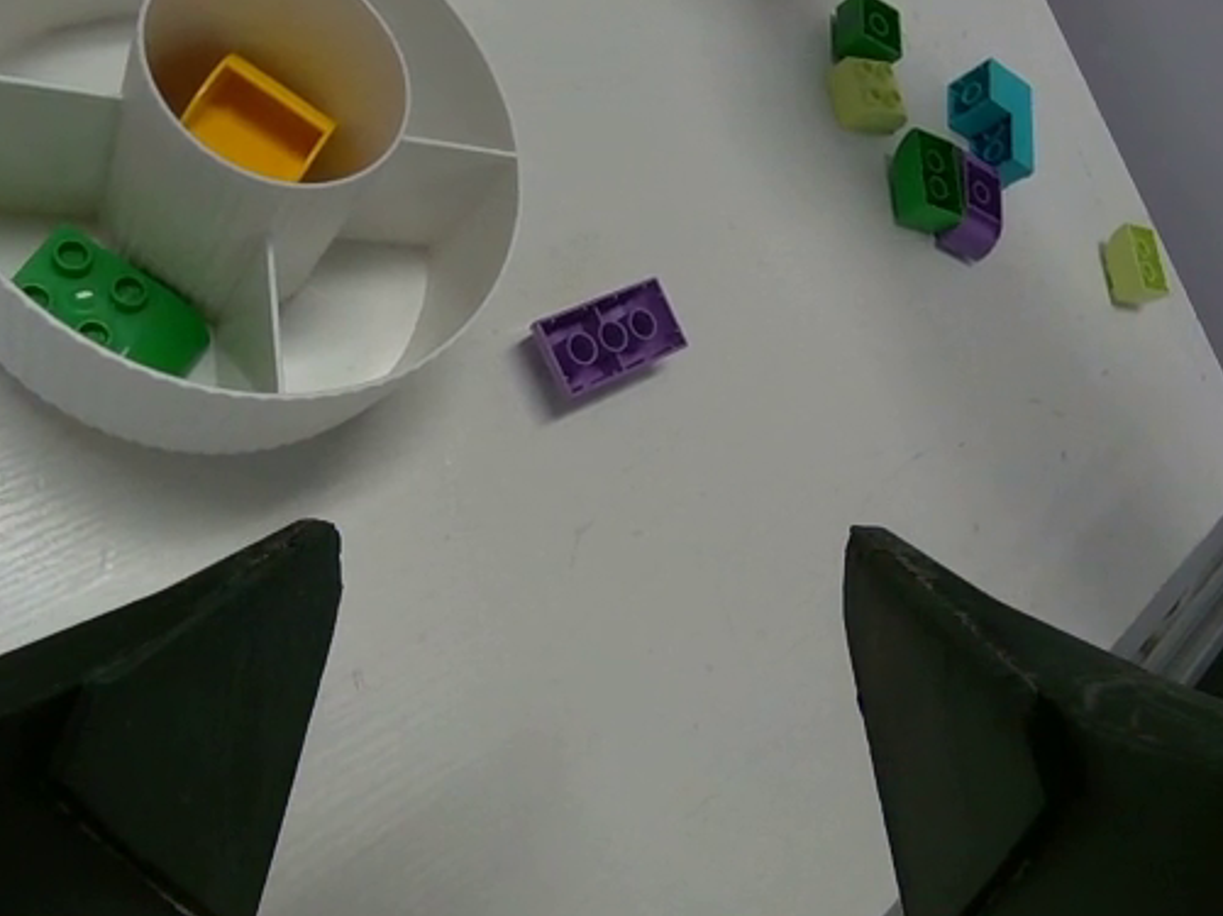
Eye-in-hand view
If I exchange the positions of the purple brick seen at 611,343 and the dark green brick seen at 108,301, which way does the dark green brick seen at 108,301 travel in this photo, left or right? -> Right
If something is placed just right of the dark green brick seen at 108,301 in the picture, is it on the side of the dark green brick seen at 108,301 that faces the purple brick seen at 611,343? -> Yes
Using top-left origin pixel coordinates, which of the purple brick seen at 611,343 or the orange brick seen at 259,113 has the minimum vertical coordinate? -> The orange brick
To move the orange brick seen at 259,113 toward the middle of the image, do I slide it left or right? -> Right
